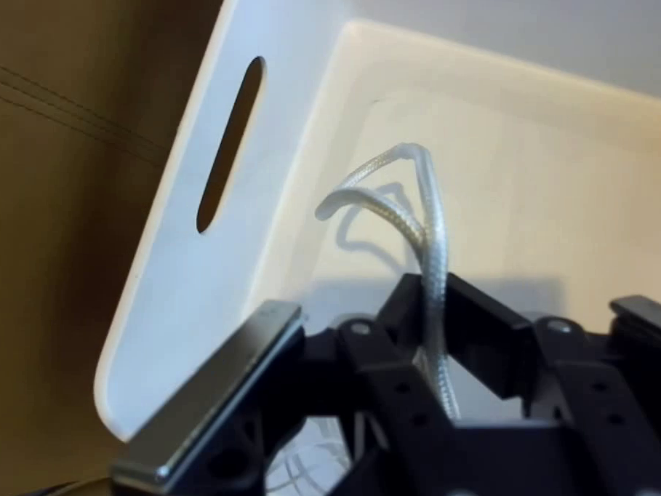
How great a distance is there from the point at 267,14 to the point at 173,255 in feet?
0.421

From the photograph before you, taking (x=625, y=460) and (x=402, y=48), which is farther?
(x=402, y=48)

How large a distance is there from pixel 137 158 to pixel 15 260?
0.085m

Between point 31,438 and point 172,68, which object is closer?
point 31,438

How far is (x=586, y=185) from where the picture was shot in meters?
0.356

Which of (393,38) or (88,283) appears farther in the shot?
(393,38)

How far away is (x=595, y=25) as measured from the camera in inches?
12.05

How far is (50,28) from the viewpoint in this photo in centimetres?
21.8

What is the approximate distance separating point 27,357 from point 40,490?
0.266 ft

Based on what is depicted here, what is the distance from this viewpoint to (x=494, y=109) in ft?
1.208

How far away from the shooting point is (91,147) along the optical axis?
0.839ft

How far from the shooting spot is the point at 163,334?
27.4 cm

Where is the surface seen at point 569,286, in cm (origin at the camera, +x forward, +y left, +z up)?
(35.4, -15.9, -2.6)

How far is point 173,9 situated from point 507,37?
0.682 ft

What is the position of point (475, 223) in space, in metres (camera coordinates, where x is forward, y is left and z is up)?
(0.364, -0.099, 0.017)

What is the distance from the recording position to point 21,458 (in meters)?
0.252

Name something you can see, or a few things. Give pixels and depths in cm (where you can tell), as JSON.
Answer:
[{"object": "white braided cord", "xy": [433, 213]}, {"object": "bin floor", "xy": [565, 205], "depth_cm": 35.7}]

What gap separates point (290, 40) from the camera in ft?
0.995
